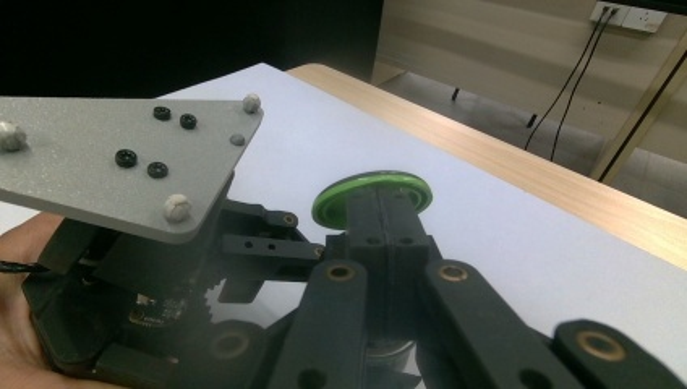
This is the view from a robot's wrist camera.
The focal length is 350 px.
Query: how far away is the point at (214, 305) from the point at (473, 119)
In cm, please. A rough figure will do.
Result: about 161 centimeters
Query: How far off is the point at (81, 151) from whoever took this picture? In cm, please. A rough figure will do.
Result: about 6 centimeters
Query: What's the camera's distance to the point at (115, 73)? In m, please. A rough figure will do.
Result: about 0.67 meters
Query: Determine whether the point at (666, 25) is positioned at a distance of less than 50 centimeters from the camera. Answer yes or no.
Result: no
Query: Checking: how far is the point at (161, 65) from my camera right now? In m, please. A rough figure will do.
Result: about 0.72 meters
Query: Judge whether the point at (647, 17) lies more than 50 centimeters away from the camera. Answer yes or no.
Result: yes
